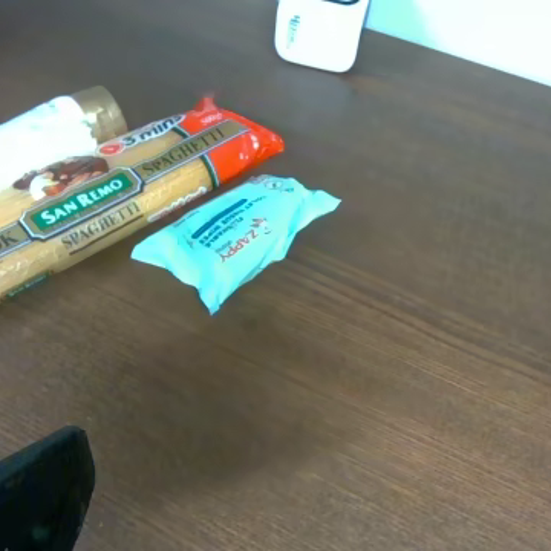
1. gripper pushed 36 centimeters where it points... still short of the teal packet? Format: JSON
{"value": false}
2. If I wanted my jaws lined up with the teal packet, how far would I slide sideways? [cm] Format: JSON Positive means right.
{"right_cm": -6.6}
